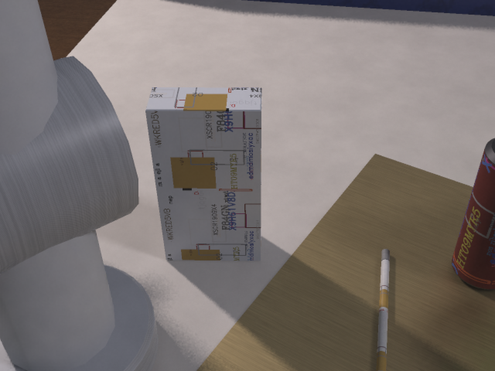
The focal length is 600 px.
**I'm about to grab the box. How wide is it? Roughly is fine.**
roughly 88 mm

